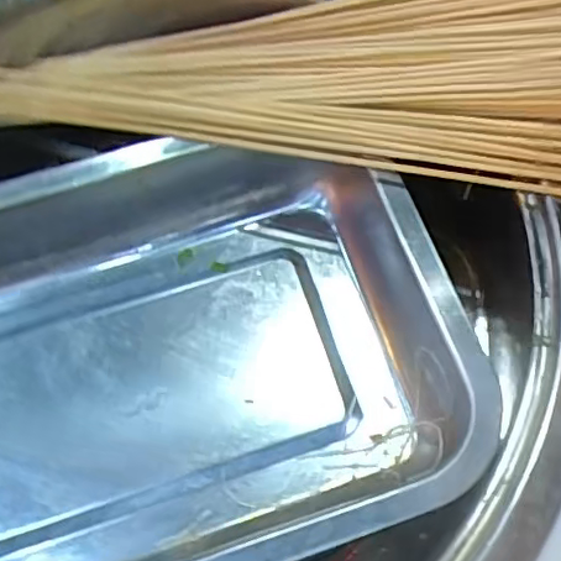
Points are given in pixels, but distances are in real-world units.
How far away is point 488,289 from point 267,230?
0.116 meters

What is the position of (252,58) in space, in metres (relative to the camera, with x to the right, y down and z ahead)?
(-0.013, -0.107, 0.352)

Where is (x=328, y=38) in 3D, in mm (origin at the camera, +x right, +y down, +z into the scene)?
(23, -115, 342)

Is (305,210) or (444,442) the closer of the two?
(444,442)

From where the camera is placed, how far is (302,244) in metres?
0.348

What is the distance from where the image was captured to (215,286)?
1.119ft

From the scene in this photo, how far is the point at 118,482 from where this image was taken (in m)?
0.302

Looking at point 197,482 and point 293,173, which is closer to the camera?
point 197,482

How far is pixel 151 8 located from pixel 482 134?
7.87 inches

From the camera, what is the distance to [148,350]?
329 millimetres

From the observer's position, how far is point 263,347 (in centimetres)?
32.2

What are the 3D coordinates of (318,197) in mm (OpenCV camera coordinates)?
(18, -40, 341)

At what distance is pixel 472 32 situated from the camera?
308 millimetres

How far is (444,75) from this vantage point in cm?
30.6

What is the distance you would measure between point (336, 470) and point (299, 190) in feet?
0.430

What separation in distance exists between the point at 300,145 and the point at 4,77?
16.1cm

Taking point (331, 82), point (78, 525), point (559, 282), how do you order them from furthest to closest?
point (331, 82)
point (78, 525)
point (559, 282)

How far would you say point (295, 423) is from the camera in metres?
0.304

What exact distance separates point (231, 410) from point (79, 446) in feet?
0.214

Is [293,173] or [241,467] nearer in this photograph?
[241,467]

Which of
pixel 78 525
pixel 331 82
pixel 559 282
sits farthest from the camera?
pixel 331 82

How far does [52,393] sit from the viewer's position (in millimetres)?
324

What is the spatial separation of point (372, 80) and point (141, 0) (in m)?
0.148
